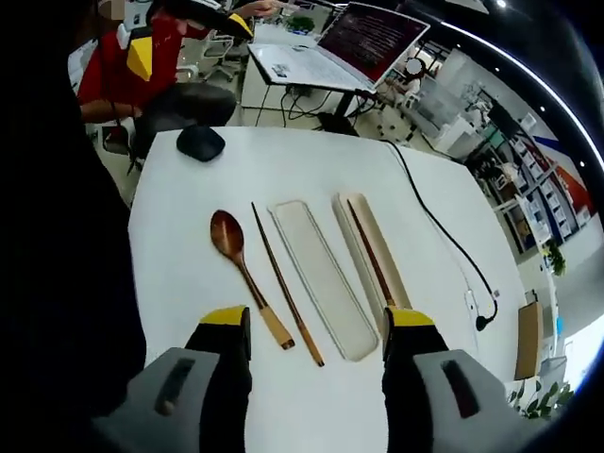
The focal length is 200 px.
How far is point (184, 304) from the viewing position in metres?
0.18

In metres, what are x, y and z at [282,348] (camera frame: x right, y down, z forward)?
(-0.033, 0.143, 0.189)

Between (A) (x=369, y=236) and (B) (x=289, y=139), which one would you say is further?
(B) (x=289, y=139)

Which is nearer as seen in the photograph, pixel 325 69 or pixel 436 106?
pixel 325 69

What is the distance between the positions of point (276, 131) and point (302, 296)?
1.054ft

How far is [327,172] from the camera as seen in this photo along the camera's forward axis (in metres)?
0.36

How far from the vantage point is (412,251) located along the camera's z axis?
32.9 cm

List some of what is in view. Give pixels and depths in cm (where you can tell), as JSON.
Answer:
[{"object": "spoon", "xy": [226, 236], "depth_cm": 22.5}, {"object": "case", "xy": [386, 247], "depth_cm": 28.5}, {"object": "black cable", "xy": [444, 231]}]

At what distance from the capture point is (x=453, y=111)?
170.5 cm

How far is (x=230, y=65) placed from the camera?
189.7 centimetres

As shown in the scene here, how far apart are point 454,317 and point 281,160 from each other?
1.460 ft

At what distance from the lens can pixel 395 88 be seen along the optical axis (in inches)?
68.82

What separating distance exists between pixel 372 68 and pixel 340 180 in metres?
0.32

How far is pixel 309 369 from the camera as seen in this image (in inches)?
7.23

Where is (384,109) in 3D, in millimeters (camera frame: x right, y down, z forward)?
(1007, -1551, 2352)

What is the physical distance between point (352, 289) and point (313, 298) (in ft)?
0.19

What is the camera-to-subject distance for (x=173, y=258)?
0.650 ft

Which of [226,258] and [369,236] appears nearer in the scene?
[226,258]
